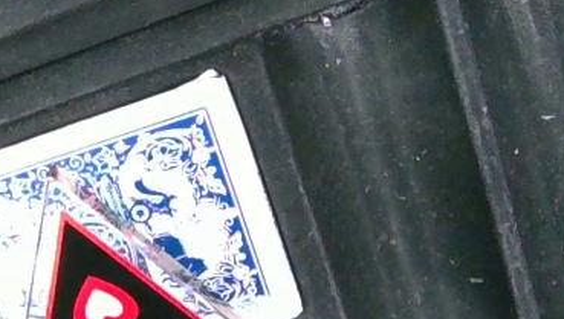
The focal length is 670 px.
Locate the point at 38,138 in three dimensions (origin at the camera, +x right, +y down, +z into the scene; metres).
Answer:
(-0.060, -0.005, 0.157)

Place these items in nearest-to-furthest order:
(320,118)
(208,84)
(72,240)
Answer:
1. (72,240)
2. (208,84)
3. (320,118)

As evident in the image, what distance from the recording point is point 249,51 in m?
0.158

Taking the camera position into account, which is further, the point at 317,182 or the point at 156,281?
the point at 317,182

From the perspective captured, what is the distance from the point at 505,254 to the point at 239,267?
6.4 cm

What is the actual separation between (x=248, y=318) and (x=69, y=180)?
2.30 inches

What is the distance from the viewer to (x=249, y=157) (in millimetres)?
162

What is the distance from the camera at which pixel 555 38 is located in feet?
0.587

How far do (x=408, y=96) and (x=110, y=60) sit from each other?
0.077m

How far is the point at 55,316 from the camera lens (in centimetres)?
13.8

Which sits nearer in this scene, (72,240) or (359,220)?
(72,240)

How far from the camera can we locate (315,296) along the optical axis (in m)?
0.172

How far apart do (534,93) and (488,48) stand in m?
0.018

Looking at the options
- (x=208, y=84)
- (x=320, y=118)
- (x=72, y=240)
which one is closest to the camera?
(x=72, y=240)

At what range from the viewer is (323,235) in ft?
0.567

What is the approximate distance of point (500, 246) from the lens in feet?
0.561

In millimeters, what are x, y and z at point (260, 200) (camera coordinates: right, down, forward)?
(-6, 10, 165)

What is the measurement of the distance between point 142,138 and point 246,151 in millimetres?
25

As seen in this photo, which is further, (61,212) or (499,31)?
(499,31)

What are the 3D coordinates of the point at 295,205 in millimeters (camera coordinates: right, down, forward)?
(3, 11, 167)

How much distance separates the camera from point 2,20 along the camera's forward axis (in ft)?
0.382

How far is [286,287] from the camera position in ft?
0.561

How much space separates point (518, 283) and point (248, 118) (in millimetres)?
78
